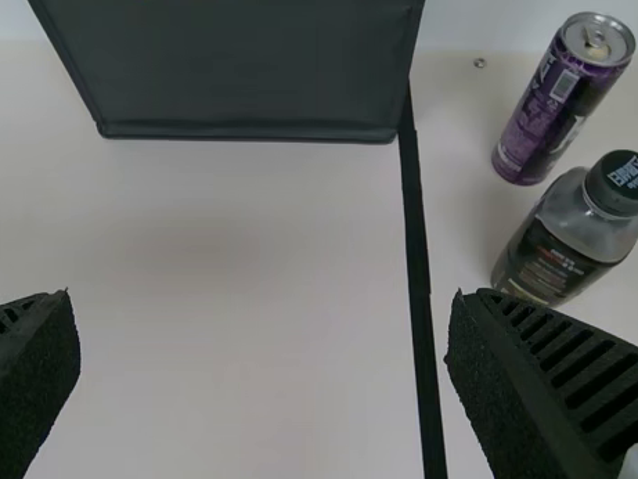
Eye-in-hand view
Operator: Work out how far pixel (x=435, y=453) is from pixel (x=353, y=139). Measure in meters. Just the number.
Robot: 0.297
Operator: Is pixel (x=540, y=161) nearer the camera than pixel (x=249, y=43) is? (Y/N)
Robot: N
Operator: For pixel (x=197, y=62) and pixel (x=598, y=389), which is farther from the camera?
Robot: pixel (x=197, y=62)
